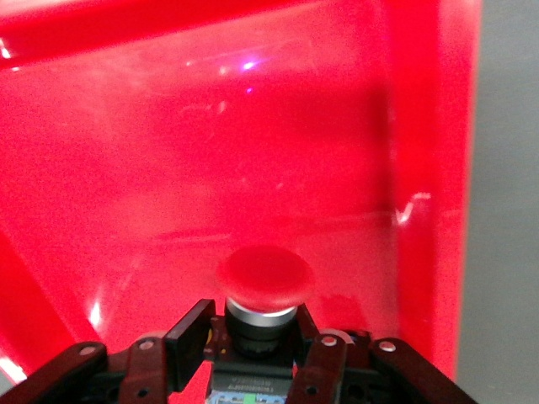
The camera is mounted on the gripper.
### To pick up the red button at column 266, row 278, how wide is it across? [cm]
3.9 cm

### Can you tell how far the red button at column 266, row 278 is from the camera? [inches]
5.2 in

